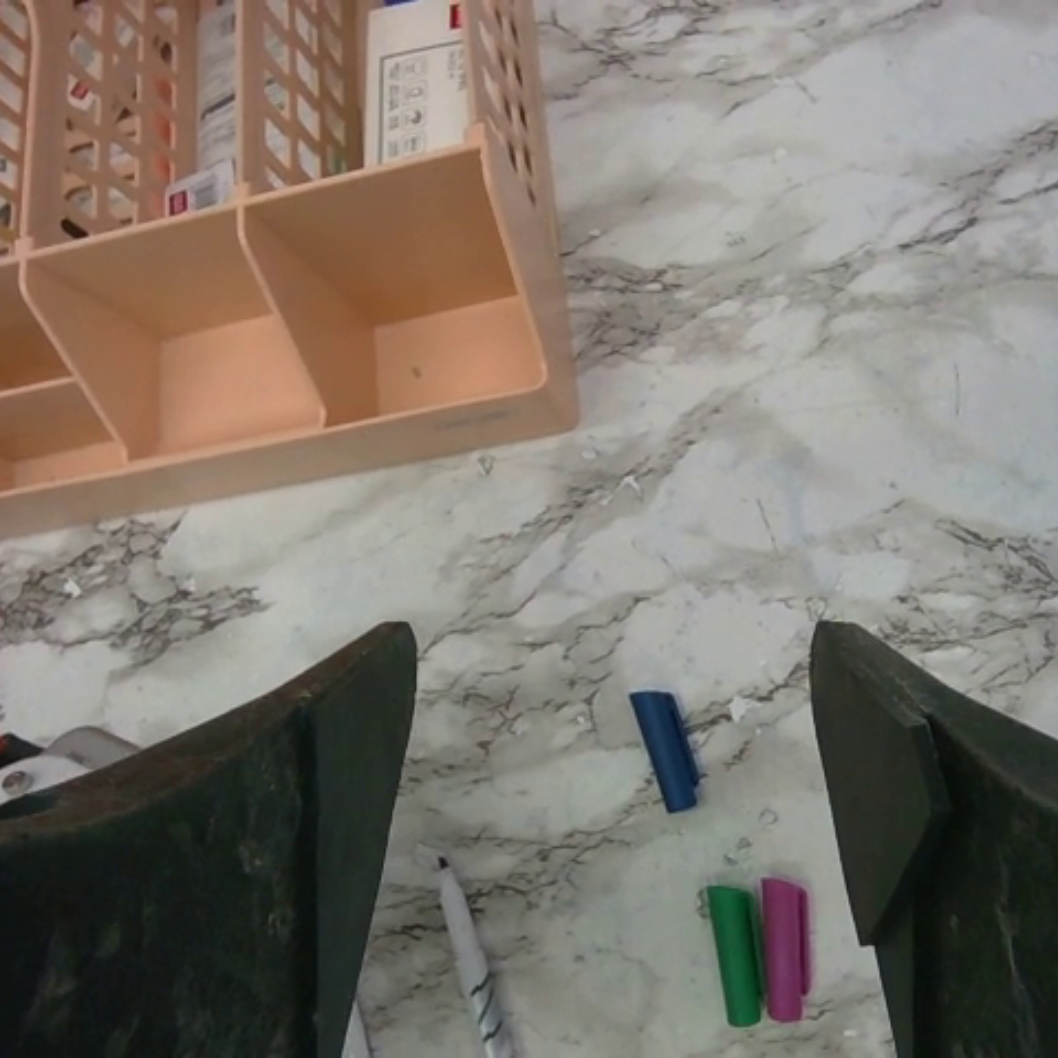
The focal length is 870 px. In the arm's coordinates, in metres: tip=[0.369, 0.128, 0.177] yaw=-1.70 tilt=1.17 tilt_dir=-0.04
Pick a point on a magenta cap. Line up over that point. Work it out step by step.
Magenta cap: at (783, 898)
Where the gripper would land: (723, 710)
Gap right in the picture ≈ 0.018 m
Gap up in the picture ≈ -0.060 m
Picture right, in the arm's axes = (cos(yaw), sin(yaw)) = (cos(-1.70), sin(-1.70)) = (-0.129, -0.992)
Picture up, in the arm's axes = (-sin(yaw), cos(yaw)) = (0.992, -0.129)
Move = gap right × picture right + gap up × picture up = 0.018 × (-0.129, -0.992) + (-0.060) × (0.992, -0.129) = (-0.062, -0.010) m
Target = tip + move = (0.369, 0.128) + (-0.062, -0.010) = (0.307, 0.118) m
Distance to move = √((-0.062)² + (-0.010)²) = 0.063 m
Lined up before moving (within 0.02 m)? 0.063 ≥ 0.02, so no
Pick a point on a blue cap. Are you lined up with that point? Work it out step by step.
Blue cap: at (655, 706)
Where the gripper would land: (723, 710)
Gap right in the picture ≈ -0.022 m
Gap up in the picture ≈ 0.001 m
Picture right, in the arm's axes = (cos(yaw), sin(yaw)) = (cos(-1.70), sin(-1.70)) = (-0.129, -0.992)
Picture up, in the arm's axes = (-sin(yaw), cos(yaw)) = (0.992, -0.129)
Move = gap right × picture right + gap up × picture up = -0.022 × (-0.129, -0.992) + 0.001 × (0.992, -0.129) = (0.004, 0.022) m
Target = tip + move = (0.369, 0.128) + (0.004, 0.022) = (0.373, 0.150) m
Distance to move = √(0.004² + 0.022²) = 0.022 m
Lined up (within 0.02 m)? 0.022 ≥ 0.02, so no
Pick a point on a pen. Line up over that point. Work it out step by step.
Pen: at (479, 986)
Where the gripper would land: (723, 710)
Gap right in the picture ≈ -0.083 m
Gap up in the picture ≈ -0.088 m
Picture right, in the arm's axes = (cos(yaw), sin(yaw)) = (cos(-1.70), sin(-1.70)) = (-0.129, -0.992)
Picture up, in the arm's axes = (-sin(yaw), cos(yaw)) = (0.992, -0.129)
Move = gap right × picture right + gap up × picture up = -0.083 × (-0.129, -0.992) + (-0.088) × (0.992, -0.129) = (-0.077, 0.094) m
Target = tip + move = (0.369, 0.128) + (-0.077, 0.094) = (0.292, 0.222) m
Distance to move = √((-0.077)² + 0.094²) = 0.122 m
Lined up before moving (within 0.02 m)? 0.122 ≥ 0.02, so no
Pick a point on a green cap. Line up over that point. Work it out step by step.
Green cap: at (732, 904)
Where the gripper would land: (723, 710)
Gap right in the picture ≈ 0.002 m
Gap up in the picture ≈ -0.062 m
Picture right, in the arm's axes = (cos(yaw), sin(yaw)) = (cos(-1.70), sin(-1.70)) = (-0.129, -0.992)
Picture up, in the arm's axes = (-sin(yaw), cos(yaw)) = (0.992, -0.129)
Move = gap right × picture right + gap up × picture up = 0.002 × (-0.129, -0.992) + (-0.062) × (0.992, -0.129) = (-0.062, 0.006) m
Target = tip + move = (0.369, 0.128) + (-0.062, 0.006) = (0.307, 0.134) m
Distance to move = √((-0.062)² + 0.006²) = 0.062 m
Lined up before moving (within 0.02 m)? 0.062 ≥ 0.02, so no
